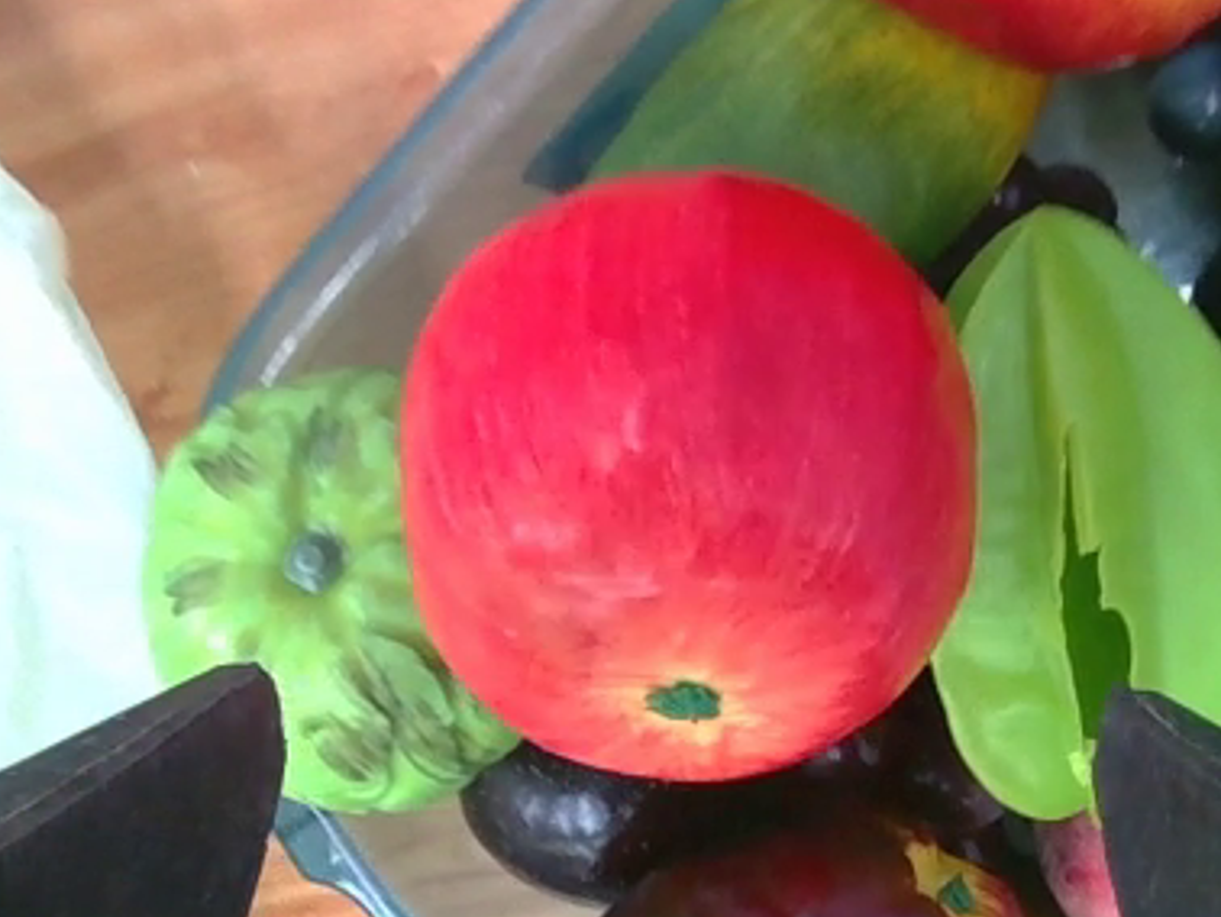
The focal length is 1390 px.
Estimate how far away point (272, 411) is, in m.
0.219
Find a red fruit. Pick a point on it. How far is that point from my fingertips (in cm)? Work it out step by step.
Where the fingertips would meet: at (679, 706), depth ≈ 14.9 cm
Red fruit: at (686, 408), depth ≈ 15.2 cm
Forward = object depth - fingertip depth = 15.2 - 14.9 = 0.3 cm
Right of the fingertips ≈ 0.1 cm
Down from the fingertips ≈ -3.2 cm
Total distance = sqrt(forward^2 + right^2 + down^2) = sqrt(0.3^2 + 0.1^2 + (-3.2)^2) = 3.2 cm
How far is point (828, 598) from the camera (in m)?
0.158
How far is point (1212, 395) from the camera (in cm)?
20.6
